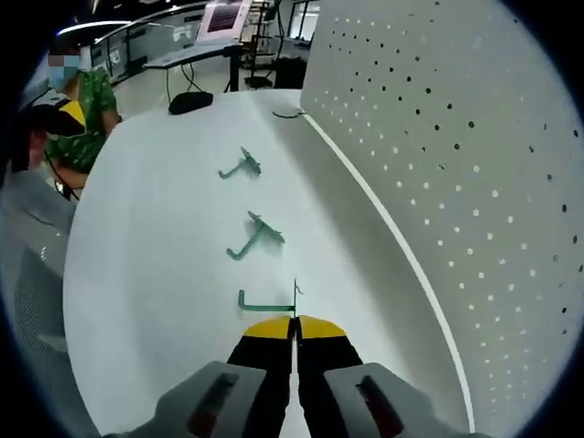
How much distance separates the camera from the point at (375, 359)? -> 5.0 in
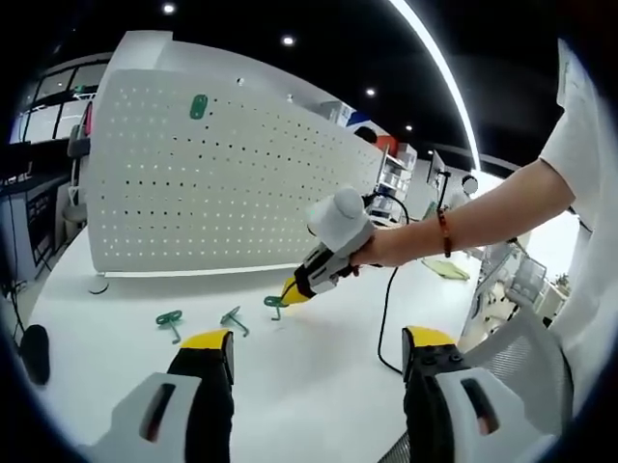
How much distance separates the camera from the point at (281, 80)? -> 93.5 in
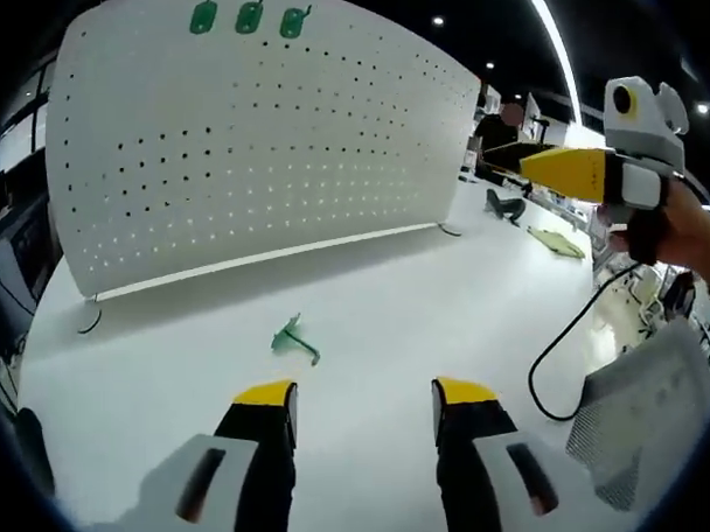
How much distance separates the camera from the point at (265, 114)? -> 8.9 in
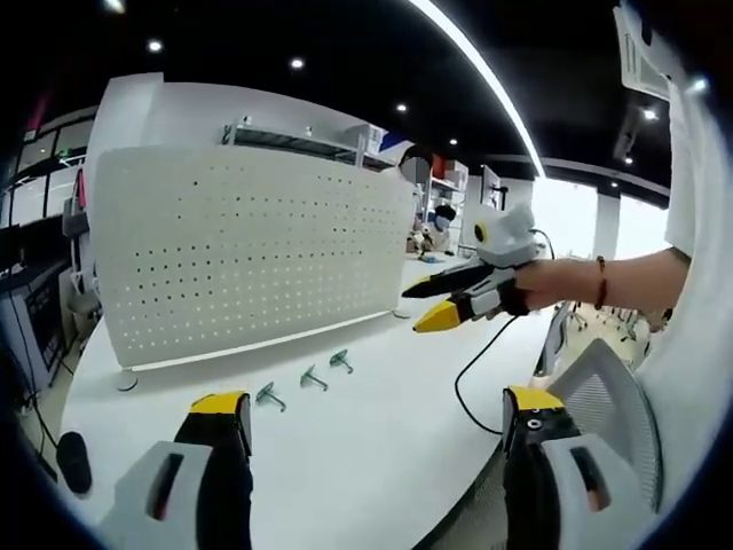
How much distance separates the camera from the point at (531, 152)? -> 122.1 in
